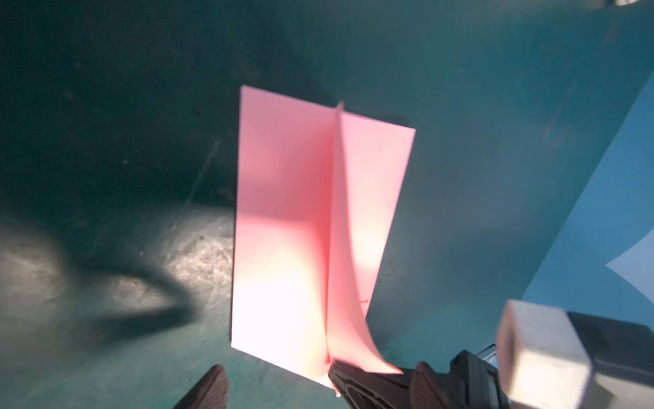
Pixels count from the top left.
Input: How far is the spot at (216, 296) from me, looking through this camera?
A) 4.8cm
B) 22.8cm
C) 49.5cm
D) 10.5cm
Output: D
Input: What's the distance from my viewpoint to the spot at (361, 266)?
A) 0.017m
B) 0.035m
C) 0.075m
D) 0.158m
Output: D
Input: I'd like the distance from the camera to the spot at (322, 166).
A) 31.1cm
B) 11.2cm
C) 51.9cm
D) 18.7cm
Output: B
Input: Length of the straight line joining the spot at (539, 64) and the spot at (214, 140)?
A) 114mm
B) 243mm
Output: B
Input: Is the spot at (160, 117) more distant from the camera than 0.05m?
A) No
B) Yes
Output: B
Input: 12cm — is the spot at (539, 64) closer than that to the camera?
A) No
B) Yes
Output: A
